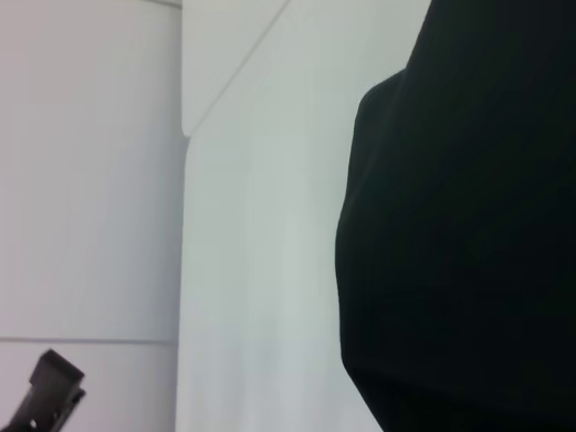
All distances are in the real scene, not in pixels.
So how far is the spot at pixel (33,2) from the spot at pixel (160,261)? Round it. Around 31 centimetres.
Of the spot at pixel (562,402) and the spot at pixel (331,301), which is a longer way from the camera? Looks like the spot at pixel (331,301).
camera to the spot at pixel (121,218) distance pls
Round it. It's roughly 74 centimetres from the lens.
